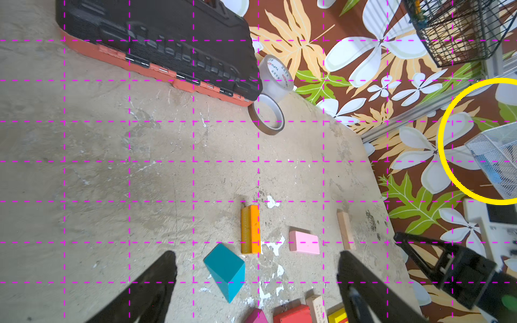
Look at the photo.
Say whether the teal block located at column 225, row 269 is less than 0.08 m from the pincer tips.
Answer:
No.
